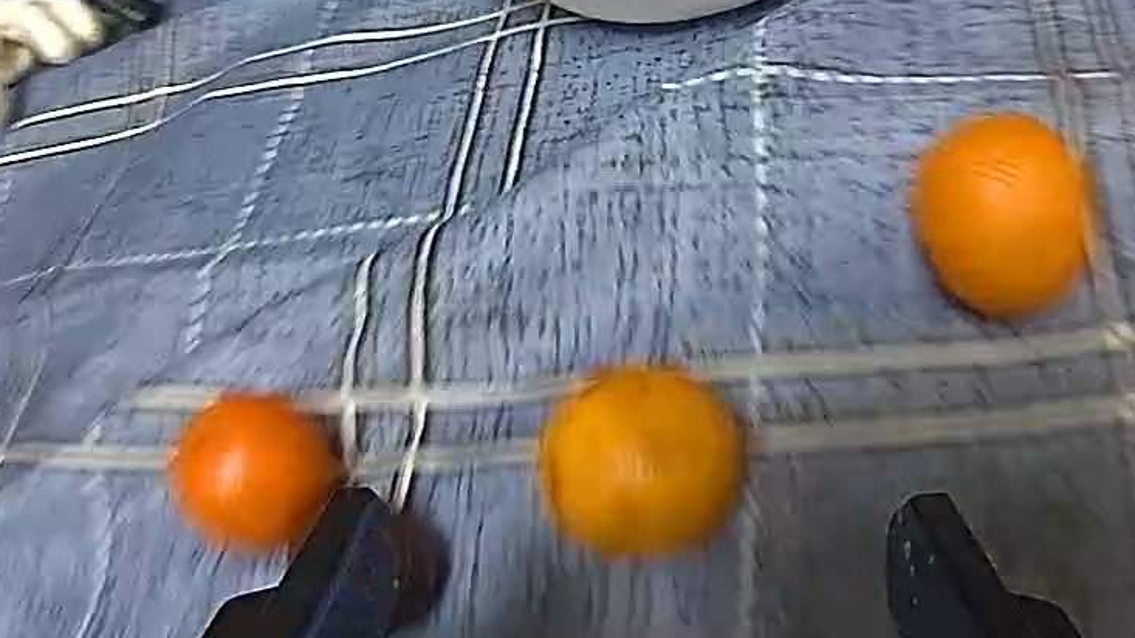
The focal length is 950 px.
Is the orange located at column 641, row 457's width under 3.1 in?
Yes.
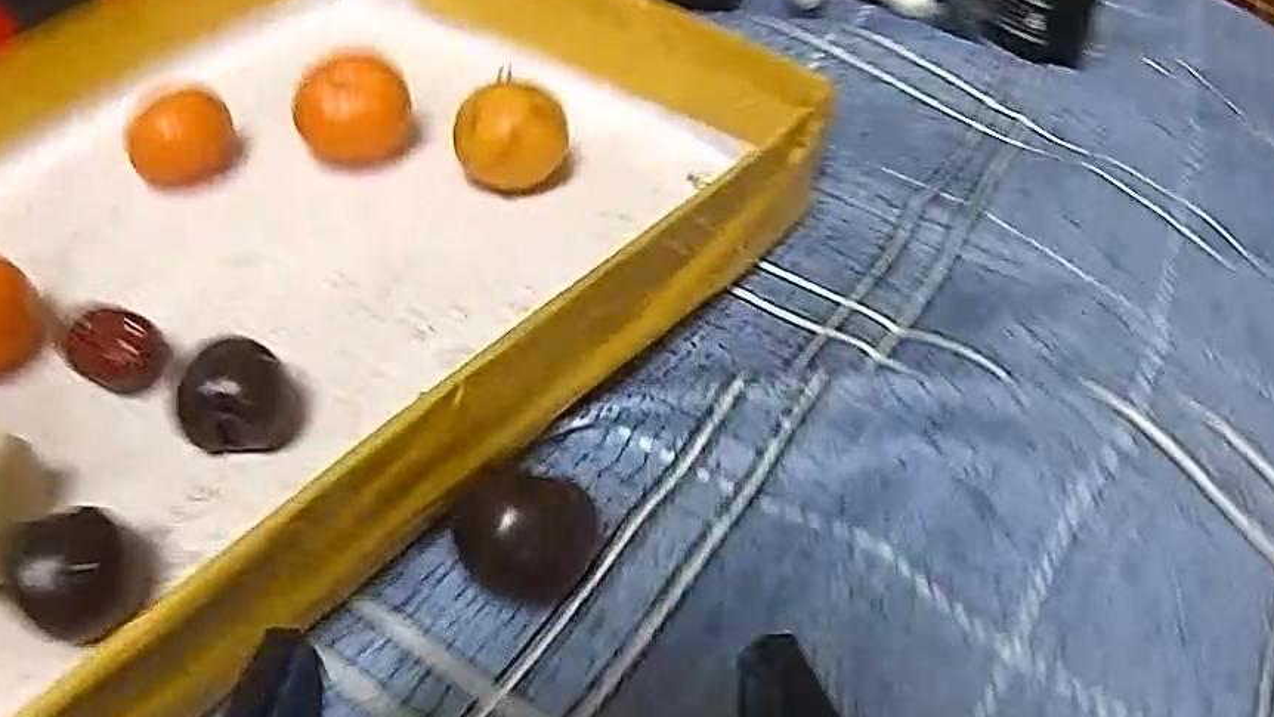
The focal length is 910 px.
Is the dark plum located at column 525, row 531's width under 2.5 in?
Yes.
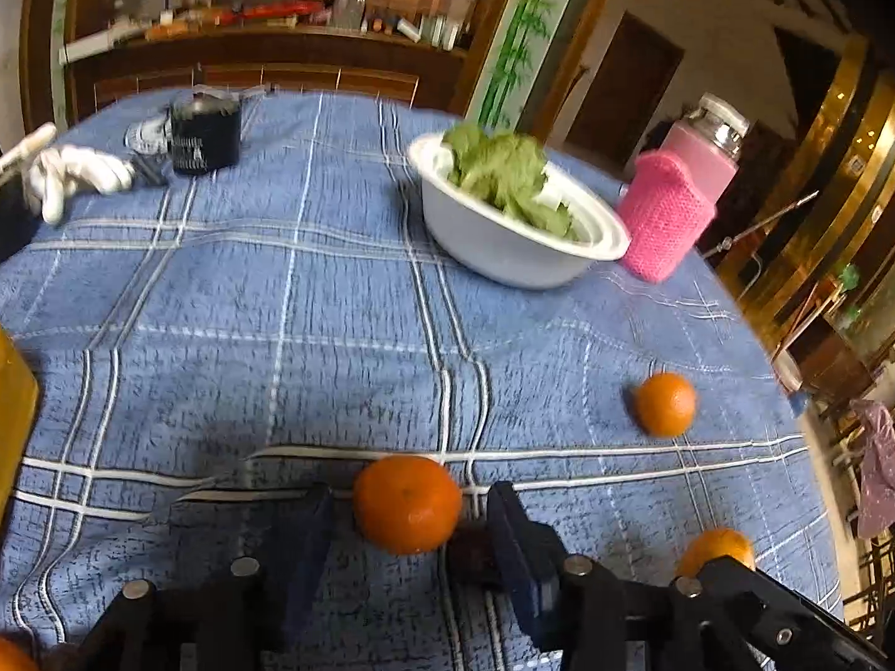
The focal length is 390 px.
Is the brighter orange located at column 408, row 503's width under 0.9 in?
No.
